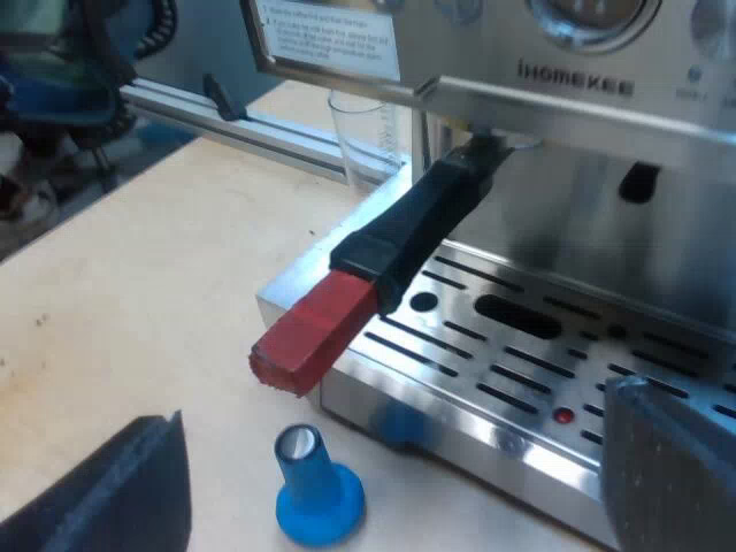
line length the tamper seen at [313, 483] to the rail seen at [276, 136] (cm): 39.8
the spot at pixel [708, 131] depth (cm): 21.1
the tamper seen at [313, 483] or the handle seen at [428, 219] farther away: tamper
depth at the rail seen at [276, 136] (cm): 67.1
depth at the spot at pixel [351, 169] (cm): 55.7
farther item, the spot at pixel [493, 155] vs the spot at pixel [59, 319]: spot at pixel [59, 319]
